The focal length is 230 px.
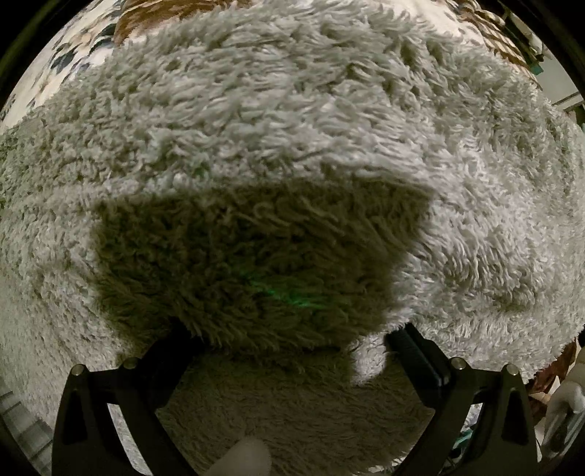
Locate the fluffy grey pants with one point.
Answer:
(293, 121)

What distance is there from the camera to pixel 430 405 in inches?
2.23
